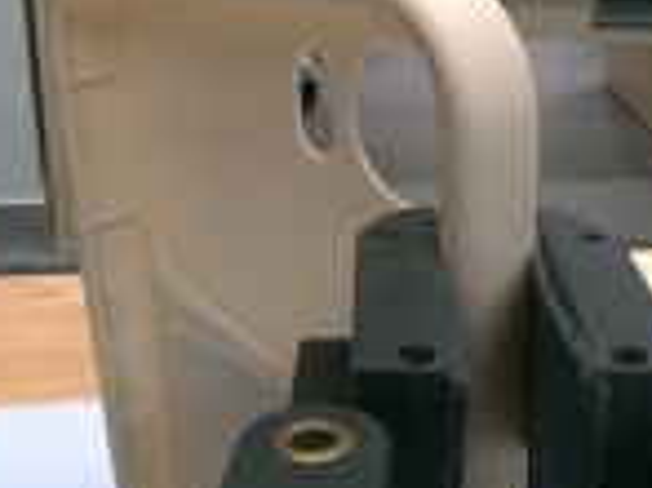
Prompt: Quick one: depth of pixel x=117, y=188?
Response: Around 0.148 metres.

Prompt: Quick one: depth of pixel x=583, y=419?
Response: Around 0.076 metres.

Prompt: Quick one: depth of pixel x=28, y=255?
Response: Around 1.370 metres.

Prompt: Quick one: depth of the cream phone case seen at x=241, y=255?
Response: Around 0.135 metres.

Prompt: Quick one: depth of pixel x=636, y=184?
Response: Around 1.775 metres.

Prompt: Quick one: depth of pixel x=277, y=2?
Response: Around 0.115 metres.

